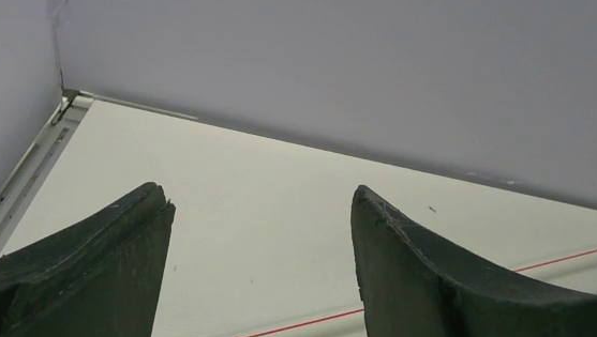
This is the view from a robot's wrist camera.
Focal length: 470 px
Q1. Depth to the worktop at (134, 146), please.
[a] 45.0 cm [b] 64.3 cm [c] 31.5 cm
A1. b

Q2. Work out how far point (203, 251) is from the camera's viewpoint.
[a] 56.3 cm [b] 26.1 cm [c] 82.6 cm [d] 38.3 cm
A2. a

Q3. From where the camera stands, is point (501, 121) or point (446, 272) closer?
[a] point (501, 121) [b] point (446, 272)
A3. b

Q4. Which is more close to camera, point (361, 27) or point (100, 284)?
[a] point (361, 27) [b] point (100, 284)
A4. b

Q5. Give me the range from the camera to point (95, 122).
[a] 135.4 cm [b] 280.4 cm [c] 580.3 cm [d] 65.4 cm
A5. d

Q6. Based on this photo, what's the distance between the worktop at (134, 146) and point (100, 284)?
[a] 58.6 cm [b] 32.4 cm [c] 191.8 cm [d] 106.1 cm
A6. a

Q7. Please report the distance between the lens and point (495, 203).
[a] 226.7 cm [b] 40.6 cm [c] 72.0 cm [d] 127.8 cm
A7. c

